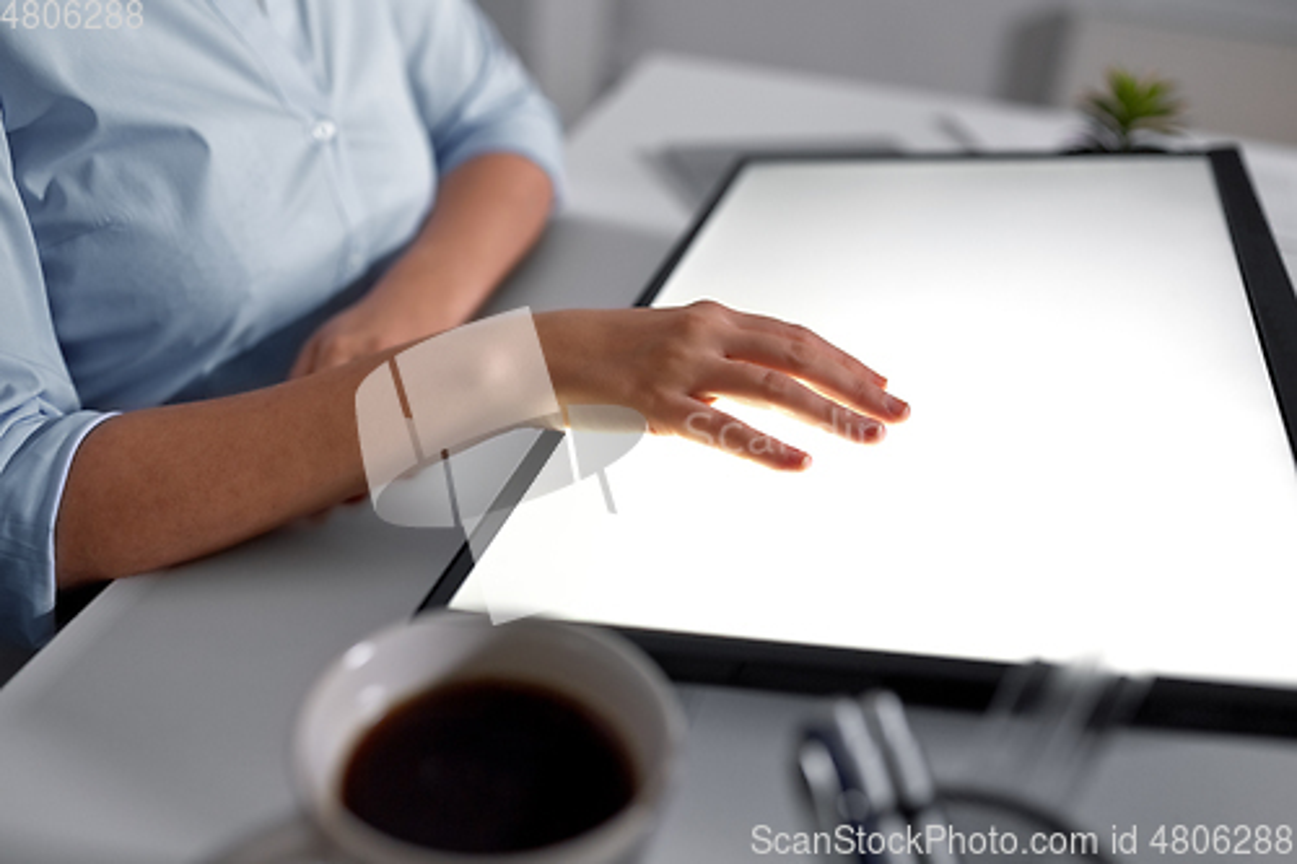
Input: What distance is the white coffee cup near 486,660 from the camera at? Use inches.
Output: Around 16.2 in.
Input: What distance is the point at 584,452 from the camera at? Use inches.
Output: Around 21.4 in.
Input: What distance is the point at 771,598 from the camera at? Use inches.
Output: Around 18.9 in.
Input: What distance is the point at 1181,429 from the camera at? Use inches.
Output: Around 21.3 in.
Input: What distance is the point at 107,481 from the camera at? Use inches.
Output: Around 21.4 in.
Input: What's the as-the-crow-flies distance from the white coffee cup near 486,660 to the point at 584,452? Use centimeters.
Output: approx 14.1 cm
